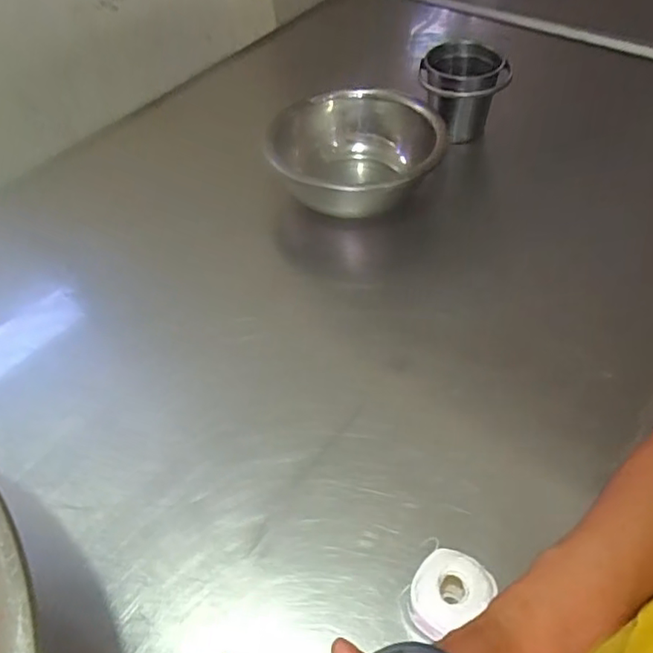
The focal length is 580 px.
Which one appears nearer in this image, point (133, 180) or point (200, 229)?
point (133, 180)

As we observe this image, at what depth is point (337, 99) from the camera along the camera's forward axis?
38.66 inches

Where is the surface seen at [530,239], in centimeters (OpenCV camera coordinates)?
(57.6, -24.6, 162.6)

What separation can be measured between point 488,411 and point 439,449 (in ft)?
0.277

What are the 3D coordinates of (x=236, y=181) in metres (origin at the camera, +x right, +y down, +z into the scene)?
(-0.261, -0.421, 1.668)

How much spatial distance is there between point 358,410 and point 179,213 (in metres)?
1.217

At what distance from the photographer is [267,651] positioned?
0.558m

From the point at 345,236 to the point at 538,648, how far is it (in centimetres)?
71.7

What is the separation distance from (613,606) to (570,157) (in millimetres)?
1345

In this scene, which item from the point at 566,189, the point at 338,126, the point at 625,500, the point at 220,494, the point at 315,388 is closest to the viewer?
the point at 625,500

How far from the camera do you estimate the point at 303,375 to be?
754 mm

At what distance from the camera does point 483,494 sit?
65.0 centimetres

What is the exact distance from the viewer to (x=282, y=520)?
25.14 inches

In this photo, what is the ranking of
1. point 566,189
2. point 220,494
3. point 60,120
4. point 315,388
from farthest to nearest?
1. point 60,120
2. point 566,189
3. point 315,388
4. point 220,494

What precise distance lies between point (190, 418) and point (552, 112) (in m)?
1.101

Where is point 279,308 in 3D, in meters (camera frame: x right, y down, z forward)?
(-0.070, -0.027, 0.853)

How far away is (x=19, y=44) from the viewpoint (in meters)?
1.499

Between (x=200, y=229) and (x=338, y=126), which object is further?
(x=200, y=229)

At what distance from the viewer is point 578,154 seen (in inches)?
59.15

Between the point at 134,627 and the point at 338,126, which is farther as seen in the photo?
the point at 338,126

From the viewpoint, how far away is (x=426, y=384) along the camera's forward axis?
74.5 cm

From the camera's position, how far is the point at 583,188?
1.606 metres

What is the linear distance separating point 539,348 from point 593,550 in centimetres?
41.8
